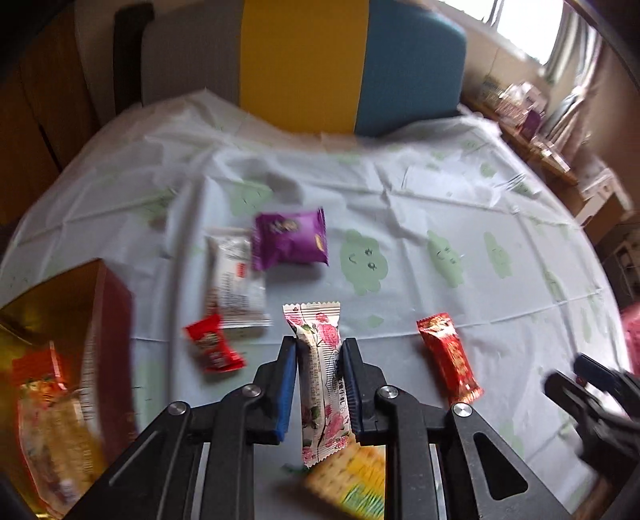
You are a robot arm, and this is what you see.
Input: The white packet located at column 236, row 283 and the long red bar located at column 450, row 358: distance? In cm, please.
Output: 17.4cm
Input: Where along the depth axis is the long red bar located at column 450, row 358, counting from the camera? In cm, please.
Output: 16.5cm
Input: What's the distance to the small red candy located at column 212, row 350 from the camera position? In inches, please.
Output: 5.8in
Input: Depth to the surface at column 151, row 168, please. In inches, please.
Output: 10.8in
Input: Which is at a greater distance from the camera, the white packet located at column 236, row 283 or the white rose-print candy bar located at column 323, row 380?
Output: the white packet
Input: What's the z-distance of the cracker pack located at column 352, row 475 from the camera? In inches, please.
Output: 4.5in
